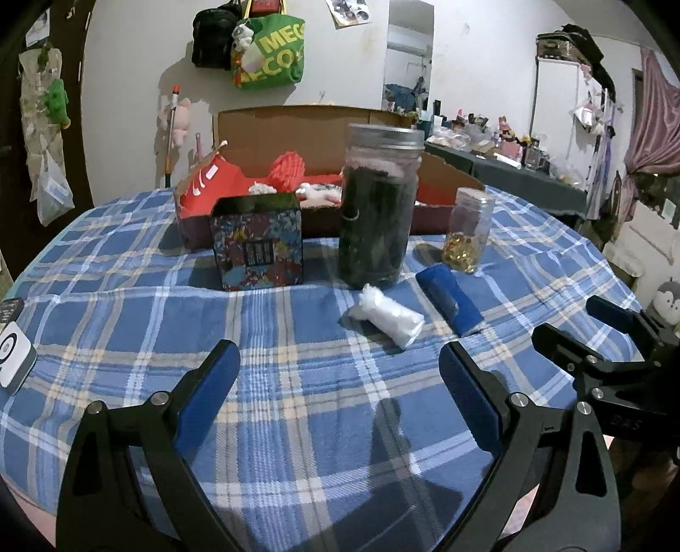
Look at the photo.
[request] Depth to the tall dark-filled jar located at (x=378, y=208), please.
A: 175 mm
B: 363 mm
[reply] A
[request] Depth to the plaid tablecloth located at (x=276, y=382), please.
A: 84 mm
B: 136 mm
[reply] B
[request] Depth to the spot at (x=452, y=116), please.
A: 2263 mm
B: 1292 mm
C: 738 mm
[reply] B
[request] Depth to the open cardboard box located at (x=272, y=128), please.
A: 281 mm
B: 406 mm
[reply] B
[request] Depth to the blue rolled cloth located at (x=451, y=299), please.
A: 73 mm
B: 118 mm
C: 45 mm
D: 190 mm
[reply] D
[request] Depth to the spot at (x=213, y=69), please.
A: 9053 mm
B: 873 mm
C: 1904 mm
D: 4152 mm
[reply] B
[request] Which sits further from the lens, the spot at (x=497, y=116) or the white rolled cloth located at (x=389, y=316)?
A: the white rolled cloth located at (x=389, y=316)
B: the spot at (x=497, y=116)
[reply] B
